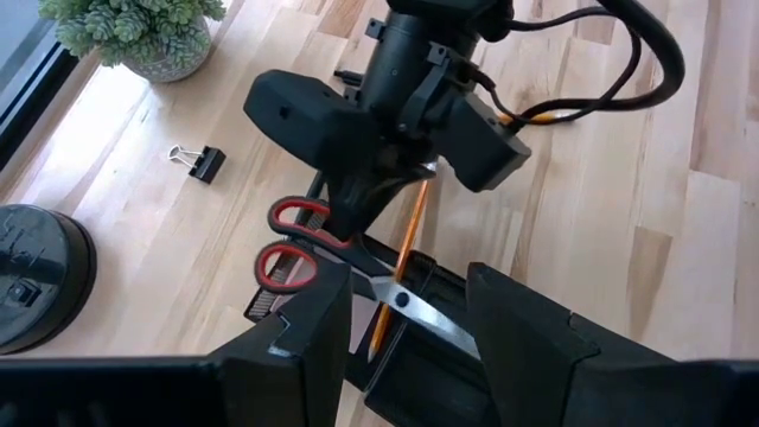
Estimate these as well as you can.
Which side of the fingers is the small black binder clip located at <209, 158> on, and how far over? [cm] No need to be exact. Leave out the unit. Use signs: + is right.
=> -17
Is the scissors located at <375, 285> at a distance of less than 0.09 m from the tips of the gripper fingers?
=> No.
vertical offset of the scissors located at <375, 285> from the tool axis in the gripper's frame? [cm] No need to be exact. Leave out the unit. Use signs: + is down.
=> 9
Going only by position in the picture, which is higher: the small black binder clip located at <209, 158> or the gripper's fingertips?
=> The small black binder clip located at <209, 158>.
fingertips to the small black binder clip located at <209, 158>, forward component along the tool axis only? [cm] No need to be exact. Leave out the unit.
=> 26
